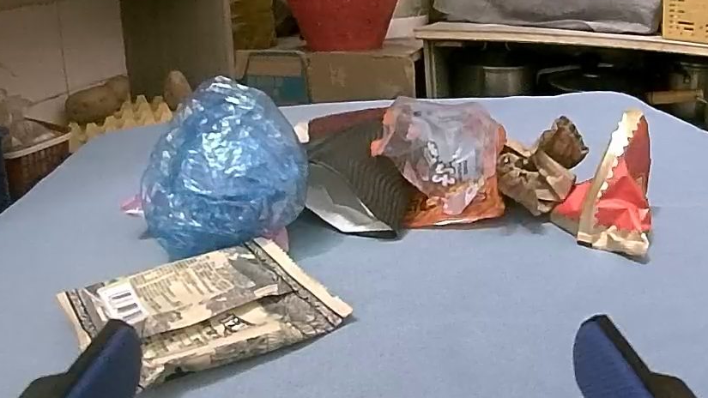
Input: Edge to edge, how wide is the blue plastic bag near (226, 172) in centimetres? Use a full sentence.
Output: The blue plastic bag near (226, 172) has a width of 10.3 cm.
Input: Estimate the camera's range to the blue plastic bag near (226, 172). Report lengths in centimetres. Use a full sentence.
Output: The camera sees the blue plastic bag near (226, 172) at a depth of 30.1 cm.
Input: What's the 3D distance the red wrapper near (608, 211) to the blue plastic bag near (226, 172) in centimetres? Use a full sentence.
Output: Measured point to point, the red wrapper near (608, 211) and the blue plastic bag near (226, 172) are 22.5 cm apart.
